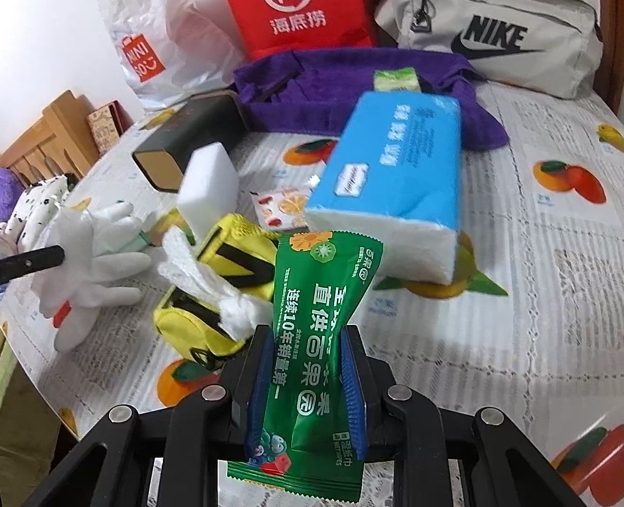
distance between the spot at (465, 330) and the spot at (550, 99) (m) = 0.384
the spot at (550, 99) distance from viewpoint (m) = 0.297
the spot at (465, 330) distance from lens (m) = 0.162
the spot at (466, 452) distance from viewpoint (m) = 0.060
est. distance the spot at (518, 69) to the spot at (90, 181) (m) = 0.705
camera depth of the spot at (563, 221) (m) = 0.186
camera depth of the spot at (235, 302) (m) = 0.165
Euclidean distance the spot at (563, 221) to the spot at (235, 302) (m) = 0.250
